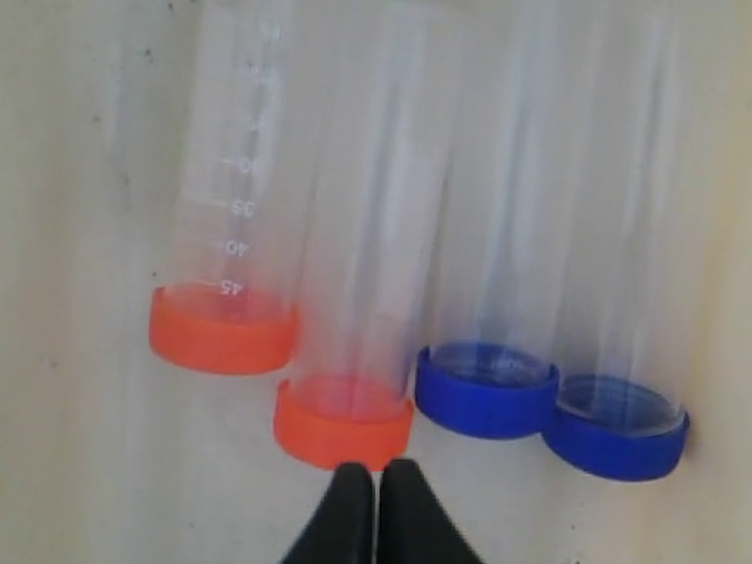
Suppose a robot labels objects in order along a horizontal pass, and the orange-red cap at pixel (205, 330) gets a later label than the blue cap at pixel (487, 390). Did it start at the left or right?

right

If I flick the orange-red cap at pixel (205, 330) sideways toward whichever left-or-right border of the image is farthest, does it go right or left?

right

To approach the orange-capped tube at pixel (343, 408) from the side facing the blue cap at pixel (487, 390), do I come in from the left or right, in the camera view?

right

